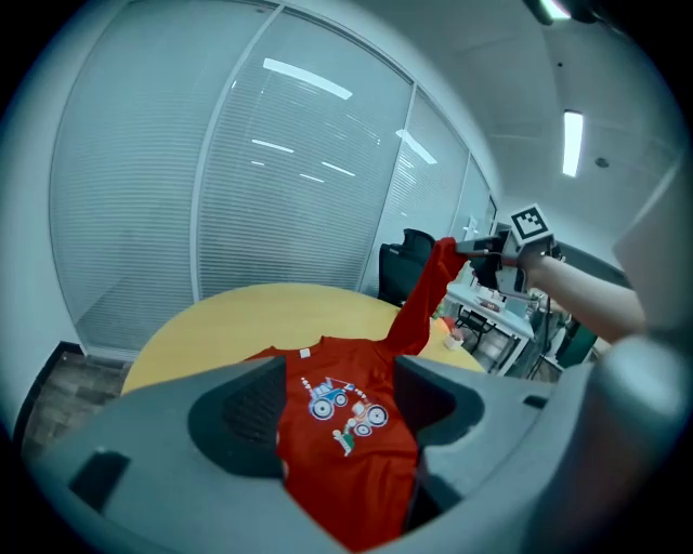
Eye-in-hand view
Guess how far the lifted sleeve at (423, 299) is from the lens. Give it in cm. 33.4 cm.
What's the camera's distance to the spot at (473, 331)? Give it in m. 1.837 m.
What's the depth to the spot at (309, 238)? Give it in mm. 938 mm.
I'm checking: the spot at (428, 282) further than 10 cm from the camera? Yes.
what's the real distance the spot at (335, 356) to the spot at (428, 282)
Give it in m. 0.278 m.
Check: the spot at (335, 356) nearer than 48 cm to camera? Yes.
